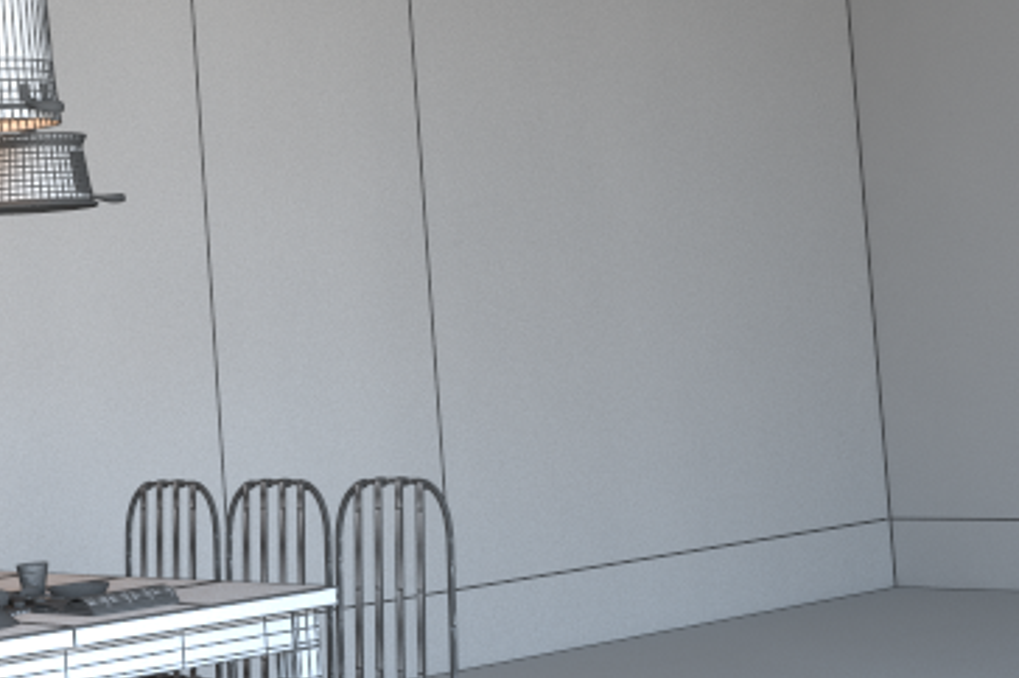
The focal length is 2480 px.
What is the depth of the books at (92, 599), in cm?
516.3
